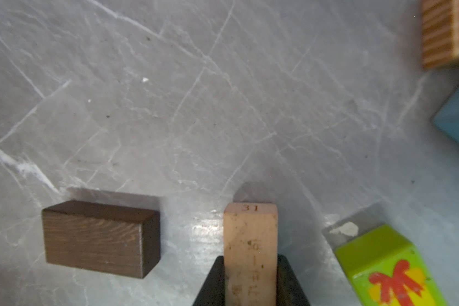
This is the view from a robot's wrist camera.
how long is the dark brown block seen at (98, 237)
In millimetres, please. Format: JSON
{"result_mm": 62}
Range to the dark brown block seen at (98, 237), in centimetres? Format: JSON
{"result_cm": 9.6}
